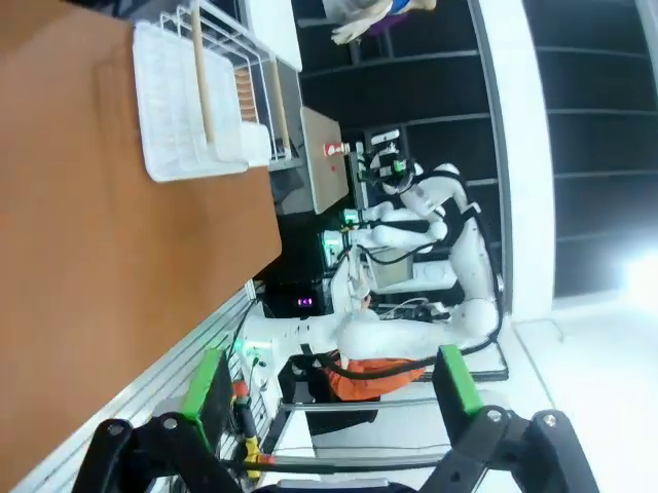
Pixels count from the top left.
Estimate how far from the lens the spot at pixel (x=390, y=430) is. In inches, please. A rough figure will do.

99 in

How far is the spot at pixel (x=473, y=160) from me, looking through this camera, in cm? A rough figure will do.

391 cm

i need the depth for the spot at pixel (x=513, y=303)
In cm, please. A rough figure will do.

398 cm

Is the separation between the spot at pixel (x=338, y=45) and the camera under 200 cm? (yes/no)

no

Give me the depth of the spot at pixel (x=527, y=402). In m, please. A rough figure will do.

2.62 m

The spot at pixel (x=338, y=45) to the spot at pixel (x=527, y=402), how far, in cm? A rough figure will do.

406 cm

